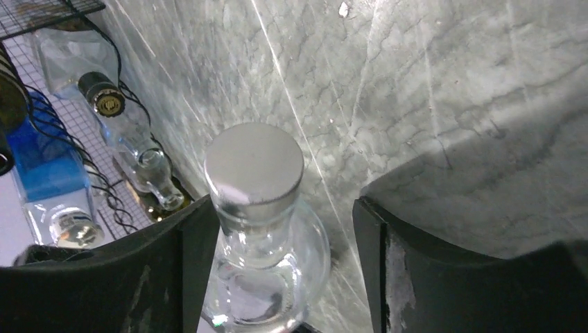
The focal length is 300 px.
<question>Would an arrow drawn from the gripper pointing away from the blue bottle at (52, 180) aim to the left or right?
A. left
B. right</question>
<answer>B</answer>
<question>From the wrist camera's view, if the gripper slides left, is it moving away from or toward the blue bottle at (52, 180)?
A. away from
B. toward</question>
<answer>B</answer>
